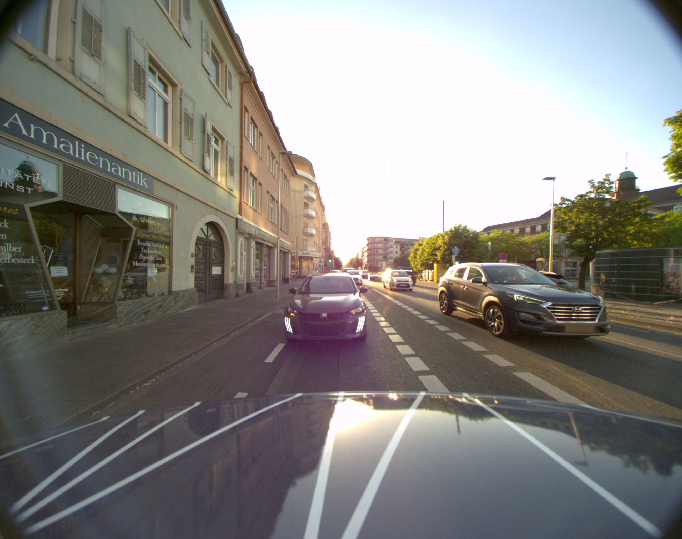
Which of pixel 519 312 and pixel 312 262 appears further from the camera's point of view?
pixel 312 262

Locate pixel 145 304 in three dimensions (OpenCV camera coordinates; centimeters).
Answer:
(-512, 84, 624)

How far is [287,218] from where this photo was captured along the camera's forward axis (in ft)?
72.8

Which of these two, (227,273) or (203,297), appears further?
(227,273)

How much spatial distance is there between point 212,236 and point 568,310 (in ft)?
37.5

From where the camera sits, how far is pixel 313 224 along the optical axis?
42.7m

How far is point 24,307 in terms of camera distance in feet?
15.1

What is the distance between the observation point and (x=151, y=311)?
21.1 feet

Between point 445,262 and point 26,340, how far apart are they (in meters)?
32.8

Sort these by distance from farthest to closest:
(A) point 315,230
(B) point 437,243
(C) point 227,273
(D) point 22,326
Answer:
(A) point 315,230 > (B) point 437,243 > (C) point 227,273 > (D) point 22,326

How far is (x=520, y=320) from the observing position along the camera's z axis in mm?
4484

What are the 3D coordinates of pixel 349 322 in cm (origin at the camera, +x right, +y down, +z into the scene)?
(13, 96, 464)

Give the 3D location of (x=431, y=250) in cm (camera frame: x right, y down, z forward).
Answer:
(1279, -316, 3442)

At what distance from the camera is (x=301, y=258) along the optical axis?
40321mm

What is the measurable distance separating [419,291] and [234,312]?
13.6 meters

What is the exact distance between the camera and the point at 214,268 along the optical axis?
399 inches

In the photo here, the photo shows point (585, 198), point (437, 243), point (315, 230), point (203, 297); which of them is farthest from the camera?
point (315, 230)

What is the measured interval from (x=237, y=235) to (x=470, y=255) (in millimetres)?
26347

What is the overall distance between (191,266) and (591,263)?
24198 millimetres

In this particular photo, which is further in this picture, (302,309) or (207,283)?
(207,283)

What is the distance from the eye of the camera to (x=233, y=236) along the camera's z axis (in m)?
11.3

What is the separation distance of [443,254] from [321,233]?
32701 mm

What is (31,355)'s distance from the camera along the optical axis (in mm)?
3929
